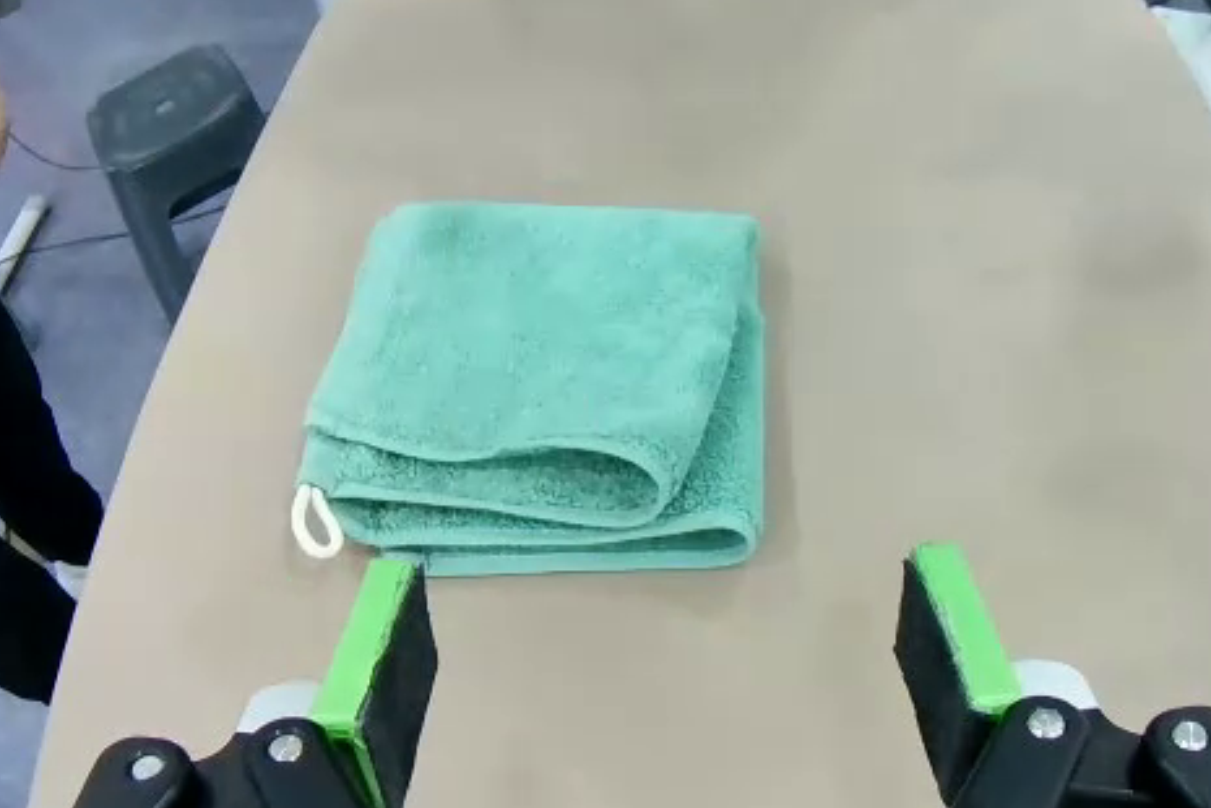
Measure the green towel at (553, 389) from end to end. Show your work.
Real size ≈ 19.1 cm
Opposite edges: (319, 389), (761, 389)
Size in the image = 761 - 319 = 442 px
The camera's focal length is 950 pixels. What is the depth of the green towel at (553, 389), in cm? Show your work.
Distance from the camera = focal length × real size / size in the image = 950 × 19.1 / 442 = 41.1 cm
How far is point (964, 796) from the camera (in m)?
0.085
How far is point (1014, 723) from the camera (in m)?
0.094
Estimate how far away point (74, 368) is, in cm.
155.7
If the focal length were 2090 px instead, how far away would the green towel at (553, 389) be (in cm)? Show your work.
Distance from the camera = focal length × real size / size in the image = 2090 × 19.1 / 442 = 90.3 cm
